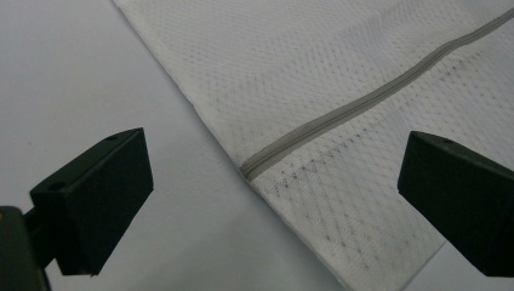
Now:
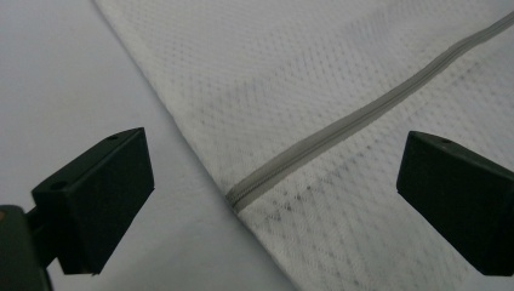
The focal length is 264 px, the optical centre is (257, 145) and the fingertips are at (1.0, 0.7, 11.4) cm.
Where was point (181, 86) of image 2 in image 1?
[199, 80]
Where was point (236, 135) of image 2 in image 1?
[249, 119]
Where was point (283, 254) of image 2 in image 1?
[290, 213]
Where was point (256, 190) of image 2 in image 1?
[266, 163]
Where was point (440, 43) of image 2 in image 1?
[428, 45]
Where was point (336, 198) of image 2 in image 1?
[335, 168]
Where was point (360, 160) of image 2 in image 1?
[357, 139]
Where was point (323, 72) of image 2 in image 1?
[324, 69]
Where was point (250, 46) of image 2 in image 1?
[259, 48]
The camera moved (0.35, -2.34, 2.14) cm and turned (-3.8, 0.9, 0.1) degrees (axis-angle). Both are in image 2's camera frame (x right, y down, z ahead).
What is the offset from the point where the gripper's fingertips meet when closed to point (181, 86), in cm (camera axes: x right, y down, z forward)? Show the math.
Same point in image 1: (199, 80)
Lens distortion: small
Corrected for the turn = (199, 80) rotated by (3.8, -0.9, -0.1) degrees = (193, 61)
Disparity in y = 61 − 86 = -25 px
Pixels from centre = 61 − 145 = -84 px
Depth = (focal length × move down − pixels from centre × move ahead) ÷ disparity = (264 × (-2.34) − (-84) × 2.14) ÷ (-25) = (-617.76 − (-179.76)) ÷ (-25) = -438 ÷ (-25) = 17.5 cm
Right of the camera = (x − centre x) × depth ÷ focal length = (181 − 257) × 17.5 ÷ 264 = -5.0 cm
Down from the camera = (y − centre y) × depth ÷ focal length = (86 − 145) × 17.5 ÷ 264 = -3.9 cm
From the fingertips = (right, down, depth) − fingertips = (-5.0, -3.9, 17.5) − (1.0, 0.7, 11.4) = (-6.0, -4.6, 6.1) cm
If I closed now, would that point be between the fingertips? no
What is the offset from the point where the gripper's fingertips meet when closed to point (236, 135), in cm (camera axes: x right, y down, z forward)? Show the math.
Same point in image 1: (249, 119)
Lens distortion: small
Corrected for the turn = (249, 119) rotated by (3.8, -0.9, -0.1) degrees = (245, 101)
Disparity in y = 101 − 135 = -34 px
Pixels from centre = 101 − 145 = -44 px
Depth = (focal length × move down − pixels from centre × move ahead) ÷ disparity = (264 × (-2.34) − (-44) × 2.14) ÷ (-34) = (-617.76 − (-94.16)) ÷ (-34) = -523.6 ÷ (-34) = 15.4 cm
Right of the camera = (x − centre x) × depth ÷ focal length = (236 − 257) × 15.4 ÷ 264 = -1.2 cm
Down from the camera = (y − centre y) × depth ÷ focal length = (135 − 145) × 15.4 ÷ 264 = -0.6 cm
From the fingertips = (right, down, depth) − fingertips = (-1.2, -0.6, 15.4) − (1.0, 0.7, 11.4) = (-2.2, -1.3, 4.0) cm
If I closed now, would that point be between the fingertips? no
